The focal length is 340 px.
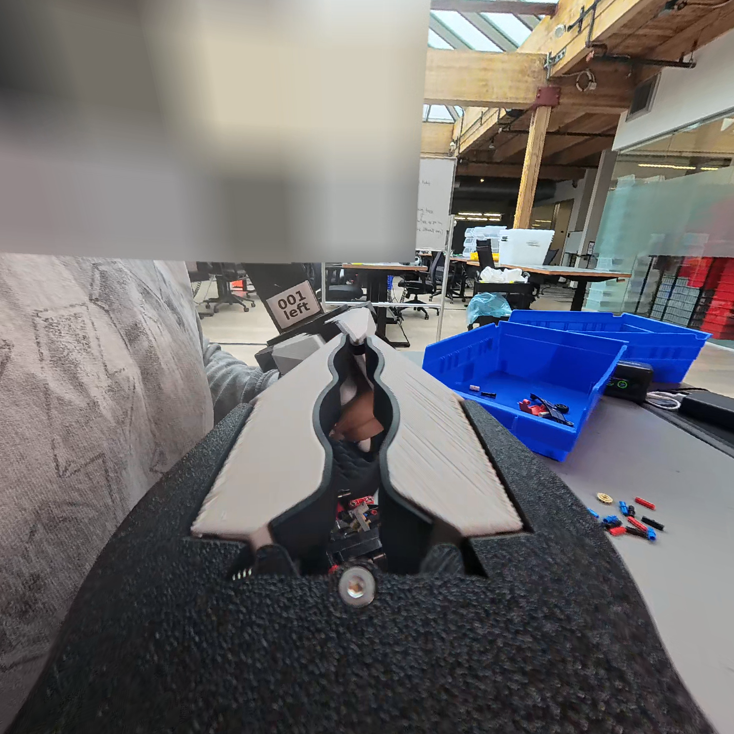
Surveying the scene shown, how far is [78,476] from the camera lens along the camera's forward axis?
0.124 m

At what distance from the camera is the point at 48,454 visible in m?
0.115

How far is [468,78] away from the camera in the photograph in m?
4.804

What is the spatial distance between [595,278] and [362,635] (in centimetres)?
381.8

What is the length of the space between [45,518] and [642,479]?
50.2 cm

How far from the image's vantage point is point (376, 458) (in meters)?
0.334

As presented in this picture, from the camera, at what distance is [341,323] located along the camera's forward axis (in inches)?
6.99

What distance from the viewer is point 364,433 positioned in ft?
0.807

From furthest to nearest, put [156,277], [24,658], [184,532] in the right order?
[156,277] > [24,658] > [184,532]

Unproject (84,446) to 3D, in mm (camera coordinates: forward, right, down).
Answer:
(129, -111, 32)

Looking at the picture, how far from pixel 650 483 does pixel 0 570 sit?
51.1 cm

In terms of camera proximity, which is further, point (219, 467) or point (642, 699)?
point (219, 467)

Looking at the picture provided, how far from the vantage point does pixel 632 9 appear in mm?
3418

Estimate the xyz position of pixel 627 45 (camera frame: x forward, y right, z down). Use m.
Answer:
(4.501, 3.391, -4.182)

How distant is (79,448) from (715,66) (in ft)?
21.077

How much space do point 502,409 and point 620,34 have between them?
6382mm

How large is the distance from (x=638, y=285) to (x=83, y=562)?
6.567m

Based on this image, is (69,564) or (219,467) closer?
(219,467)

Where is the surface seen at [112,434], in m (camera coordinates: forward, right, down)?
(0.143, -0.111, 0.030)

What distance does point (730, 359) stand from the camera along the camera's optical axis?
3362mm

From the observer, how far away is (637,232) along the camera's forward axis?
4904 millimetres

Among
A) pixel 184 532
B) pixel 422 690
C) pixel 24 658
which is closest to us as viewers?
pixel 422 690

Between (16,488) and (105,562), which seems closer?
(105,562)
